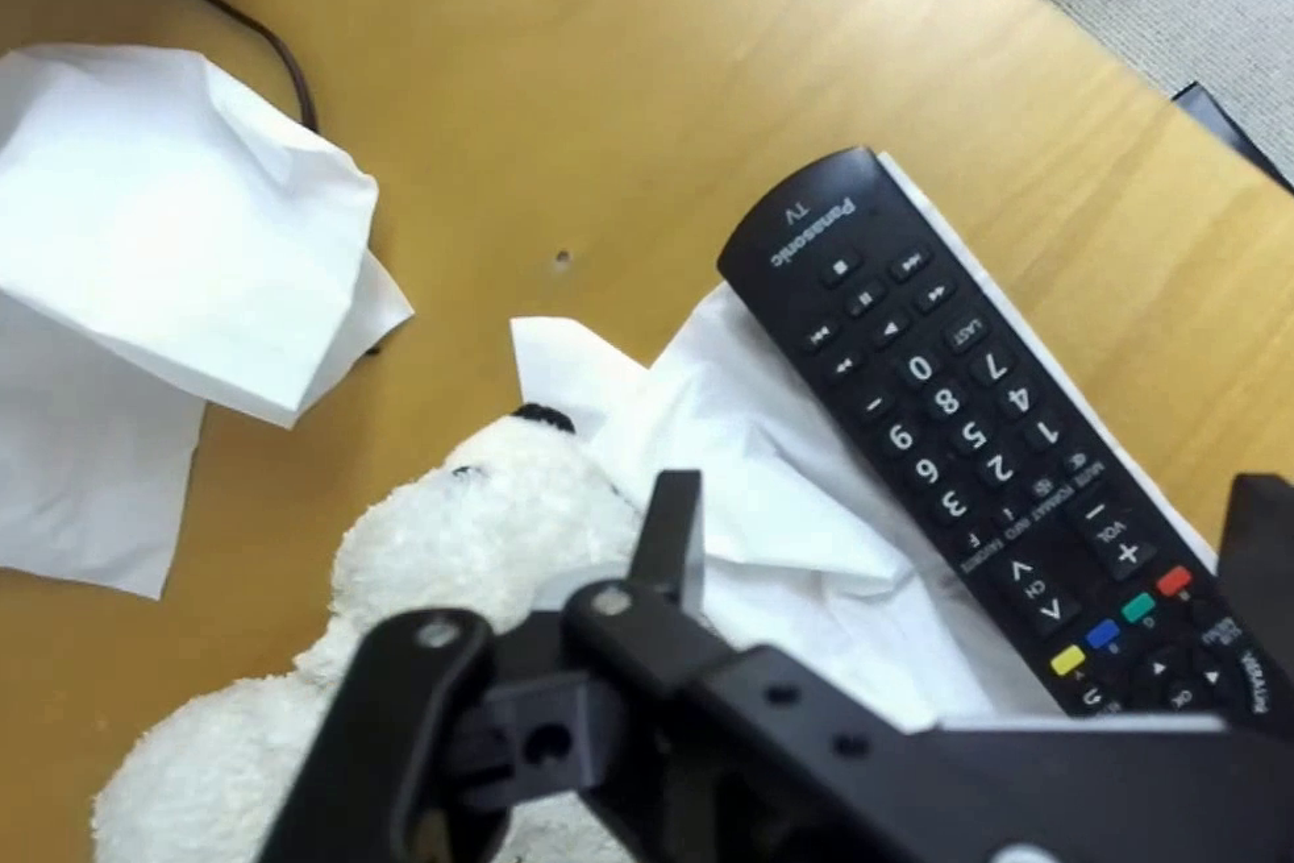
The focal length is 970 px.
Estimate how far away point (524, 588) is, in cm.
20.1
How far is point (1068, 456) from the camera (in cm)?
23.7
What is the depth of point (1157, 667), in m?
0.23
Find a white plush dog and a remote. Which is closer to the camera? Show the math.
White plush dog: pixel (514, 515), depth ≈ 21.0 cm
Remote: pixel (1052, 525), depth ≈ 23.8 cm
Depths: 21.0 < 23.8
Answer: white plush dog
